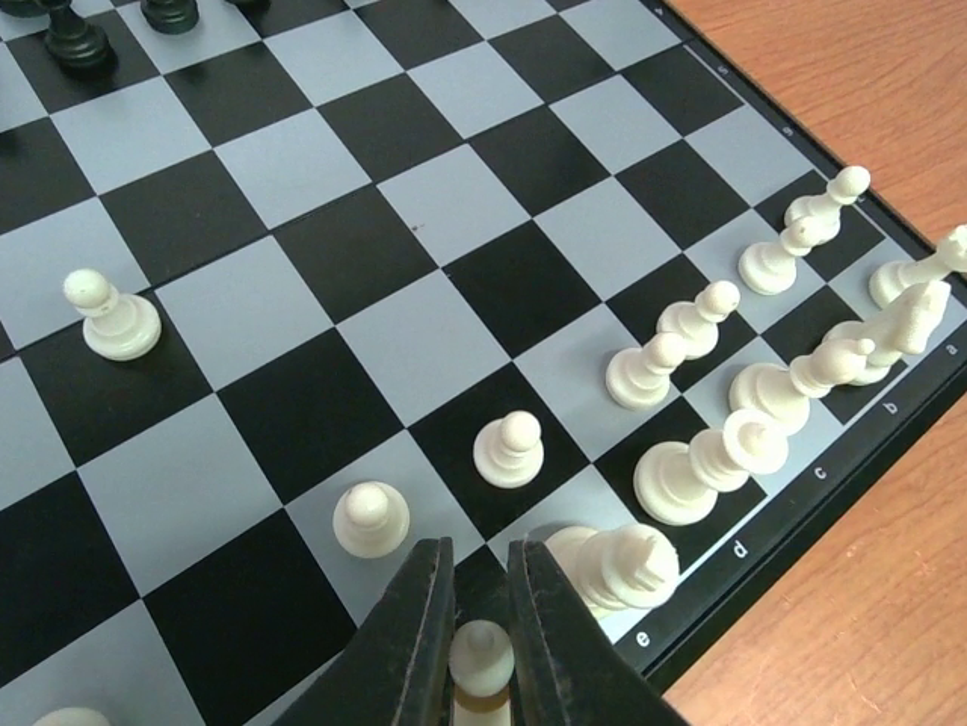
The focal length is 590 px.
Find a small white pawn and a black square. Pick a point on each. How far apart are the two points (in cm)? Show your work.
Small white pawn: pixel (508, 449), depth ≈ 12.4 cm
Black square: pixel (250, 619), depth ≈ 11.8 cm
Offset across the image ≈ 6.2 cm
Depth offset = 12.4 - 11.8 = 0.6 cm
Total distance = √(offset across the image² + depth offset²) = √(6.2² + 0.6²) = 6.2 cm
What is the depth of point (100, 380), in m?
0.13
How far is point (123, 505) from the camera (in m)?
0.12
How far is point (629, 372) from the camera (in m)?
0.14
